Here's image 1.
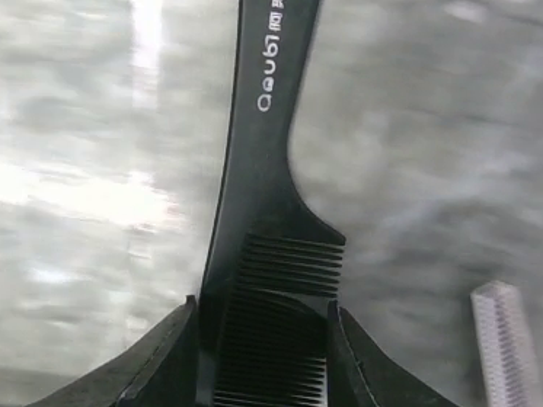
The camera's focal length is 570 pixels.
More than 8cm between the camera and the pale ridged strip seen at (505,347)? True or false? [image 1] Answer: True
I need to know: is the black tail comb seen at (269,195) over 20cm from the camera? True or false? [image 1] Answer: False
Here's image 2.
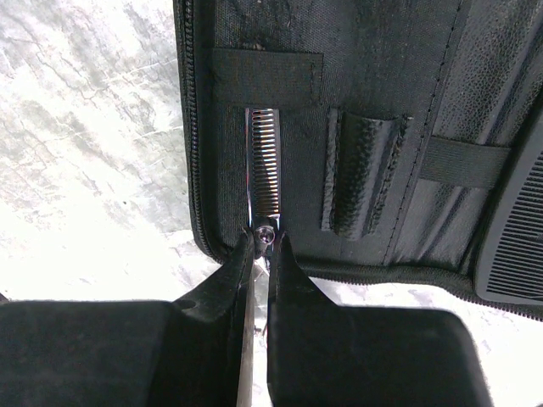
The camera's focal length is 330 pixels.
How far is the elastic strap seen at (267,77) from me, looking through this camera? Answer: The elastic strap seen at (267,77) is at a depth of 11.5cm.
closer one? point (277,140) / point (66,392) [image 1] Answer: The nearer to the camera, of point (277,140) and point (66,392), is point (66,392).
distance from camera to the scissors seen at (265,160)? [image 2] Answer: The camera's distance to the scissors seen at (265,160) comes out to 13.3cm.
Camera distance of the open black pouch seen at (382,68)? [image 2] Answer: Relative to the camera, the open black pouch seen at (382,68) sits at a depth of 11.1cm.
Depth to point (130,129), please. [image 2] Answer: Point (130,129) lies at roughly 13.2cm from the camera.
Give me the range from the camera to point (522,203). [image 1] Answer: Point (522,203) lies at roughly 13.6cm from the camera.
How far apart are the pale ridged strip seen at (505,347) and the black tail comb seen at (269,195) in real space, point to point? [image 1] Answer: A string stretched from the pale ridged strip seen at (505,347) to the black tail comb seen at (269,195) would measure 7.3cm.
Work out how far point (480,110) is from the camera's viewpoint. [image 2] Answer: Point (480,110) sits 11.7cm from the camera.
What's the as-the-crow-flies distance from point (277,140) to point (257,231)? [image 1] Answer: The Euclidean distance from point (277,140) to point (257,231) measures 2.3cm.
